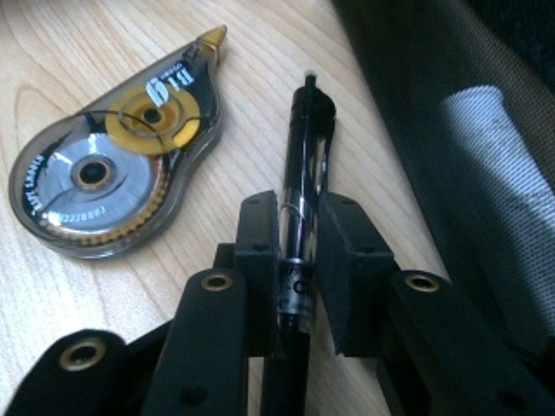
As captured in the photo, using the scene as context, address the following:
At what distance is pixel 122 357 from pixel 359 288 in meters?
0.045

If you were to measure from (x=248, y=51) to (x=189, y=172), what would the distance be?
65mm

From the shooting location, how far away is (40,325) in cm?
10.4

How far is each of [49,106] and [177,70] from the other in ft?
0.173

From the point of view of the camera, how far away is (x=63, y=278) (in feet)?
0.361

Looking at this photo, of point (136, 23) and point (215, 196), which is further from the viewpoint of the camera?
point (136, 23)

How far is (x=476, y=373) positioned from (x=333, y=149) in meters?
0.097

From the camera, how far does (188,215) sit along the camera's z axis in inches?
4.81

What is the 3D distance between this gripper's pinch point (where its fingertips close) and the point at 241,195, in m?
0.024

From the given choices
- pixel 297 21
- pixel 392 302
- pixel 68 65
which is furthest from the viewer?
pixel 297 21

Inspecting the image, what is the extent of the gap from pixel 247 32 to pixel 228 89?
35 mm

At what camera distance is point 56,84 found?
14.4cm

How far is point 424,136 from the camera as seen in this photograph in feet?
0.417

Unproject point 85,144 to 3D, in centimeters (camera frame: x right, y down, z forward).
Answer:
(-6.0, -2.0, 11.5)

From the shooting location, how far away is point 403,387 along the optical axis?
6.8cm

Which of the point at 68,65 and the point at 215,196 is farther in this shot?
the point at 68,65

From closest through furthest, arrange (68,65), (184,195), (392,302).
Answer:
(392,302)
(184,195)
(68,65)

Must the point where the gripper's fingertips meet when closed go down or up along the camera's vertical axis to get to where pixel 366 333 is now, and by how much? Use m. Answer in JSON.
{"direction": "down", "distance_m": 0.019}

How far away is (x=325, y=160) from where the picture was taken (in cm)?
11.1

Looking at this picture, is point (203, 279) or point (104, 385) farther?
point (203, 279)

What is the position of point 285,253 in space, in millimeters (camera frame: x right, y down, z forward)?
(2, 11, 93)

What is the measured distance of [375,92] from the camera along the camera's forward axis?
5.75 inches

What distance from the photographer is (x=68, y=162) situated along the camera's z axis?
0.111 meters

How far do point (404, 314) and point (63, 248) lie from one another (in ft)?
0.302

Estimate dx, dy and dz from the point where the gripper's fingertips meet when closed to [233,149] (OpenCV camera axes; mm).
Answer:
(-19, -27, 23)

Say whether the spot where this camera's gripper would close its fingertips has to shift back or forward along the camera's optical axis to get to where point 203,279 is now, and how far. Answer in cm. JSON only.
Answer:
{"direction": "back", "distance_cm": 4.0}

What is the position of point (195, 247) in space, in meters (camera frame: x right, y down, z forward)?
(-0.026, 0.012, 0.117)
